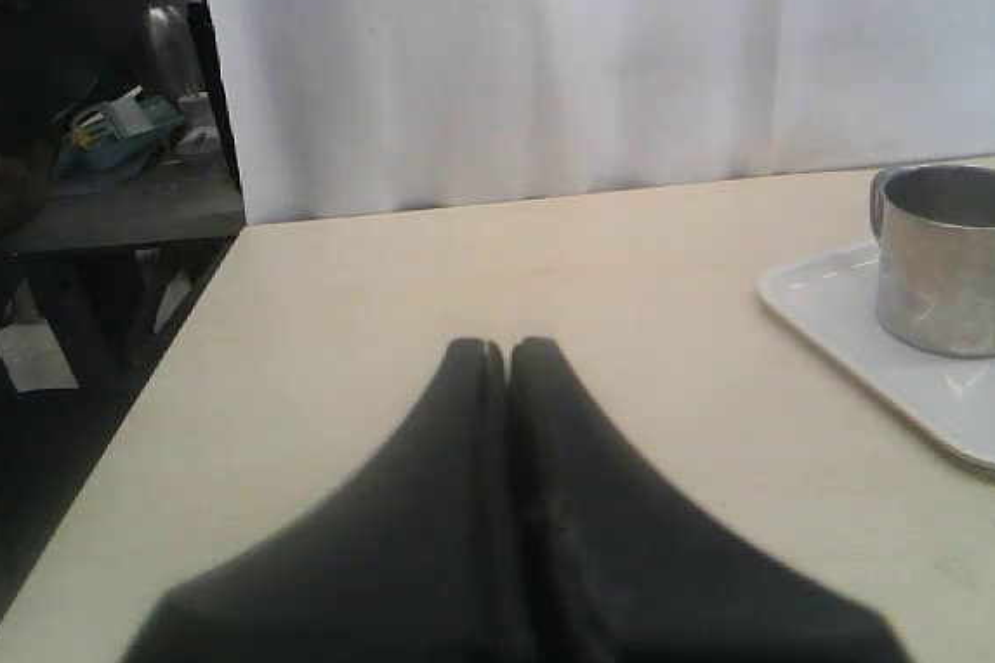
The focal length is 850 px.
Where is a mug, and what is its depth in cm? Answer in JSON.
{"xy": [959, 231], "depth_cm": 42.2}
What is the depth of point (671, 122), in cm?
65.9
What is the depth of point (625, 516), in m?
0.07
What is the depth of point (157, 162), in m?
0.92
